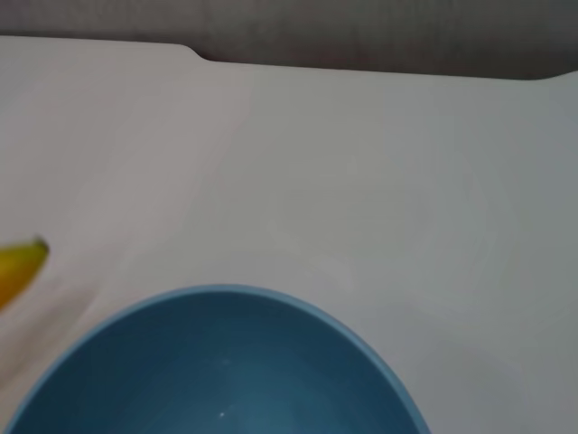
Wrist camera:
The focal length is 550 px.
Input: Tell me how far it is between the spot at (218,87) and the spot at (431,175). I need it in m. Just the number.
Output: 0.231
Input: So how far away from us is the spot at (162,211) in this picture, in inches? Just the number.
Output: 17.2
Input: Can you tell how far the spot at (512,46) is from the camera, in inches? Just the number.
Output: 19.2
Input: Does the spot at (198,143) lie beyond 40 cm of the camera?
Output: yep
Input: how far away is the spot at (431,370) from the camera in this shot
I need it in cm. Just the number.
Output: 31.3
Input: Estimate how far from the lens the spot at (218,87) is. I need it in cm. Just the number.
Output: 52.3
